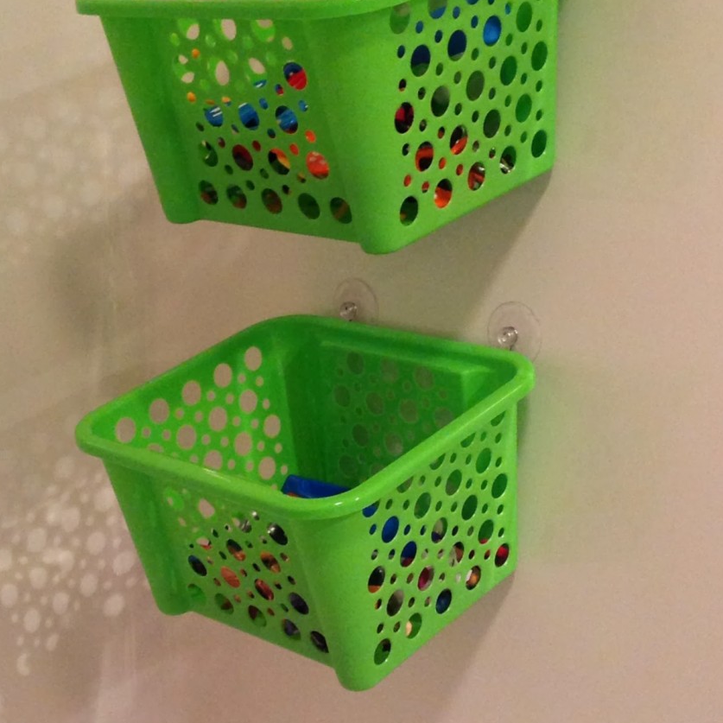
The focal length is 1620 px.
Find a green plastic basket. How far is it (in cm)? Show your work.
Pixel: (346, 72)
Edges: (130, 101), (555, 48)
Apparent size = sqrt((555 - 130)^2 + (101 - 48)^2) = 428 px
Real size ≈ 26.2 cm
Distance from the camera = focal length * real size / apparent size = 1620 * 26.2 / 428 = 99.2 cm
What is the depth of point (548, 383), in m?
1.121
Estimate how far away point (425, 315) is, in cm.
117.1
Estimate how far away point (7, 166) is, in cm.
122.3
